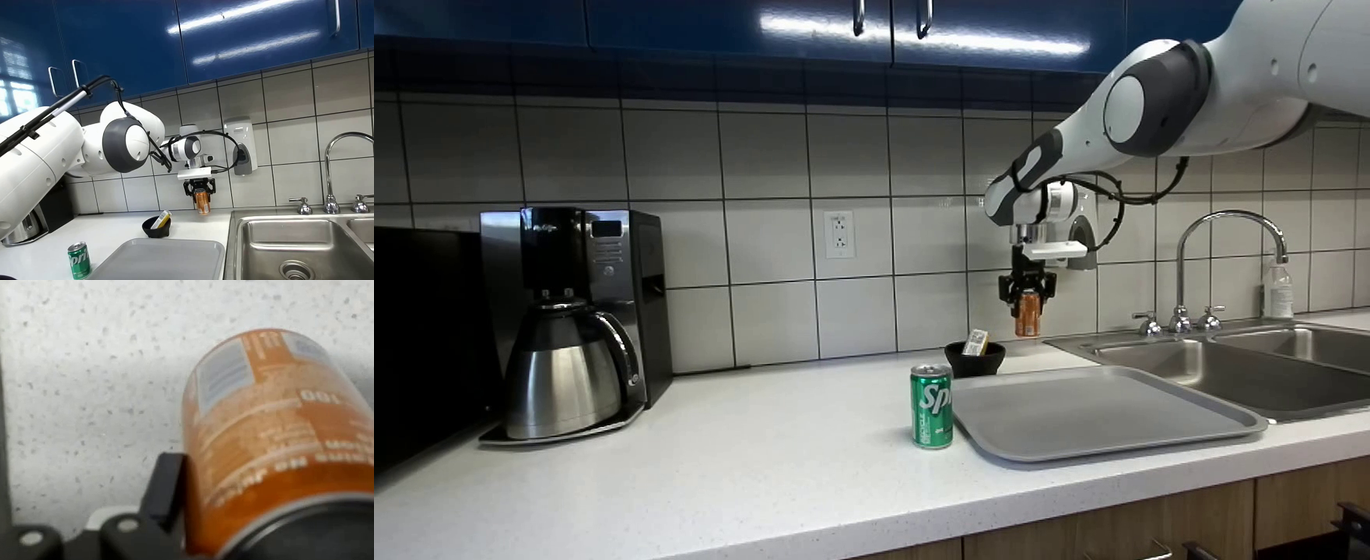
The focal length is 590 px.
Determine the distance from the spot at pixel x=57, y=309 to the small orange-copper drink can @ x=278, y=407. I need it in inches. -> ~5.0 in
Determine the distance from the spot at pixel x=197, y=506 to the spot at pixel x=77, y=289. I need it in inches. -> ~5.2 in
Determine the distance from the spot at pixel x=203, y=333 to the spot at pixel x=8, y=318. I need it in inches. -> ~3.2 in
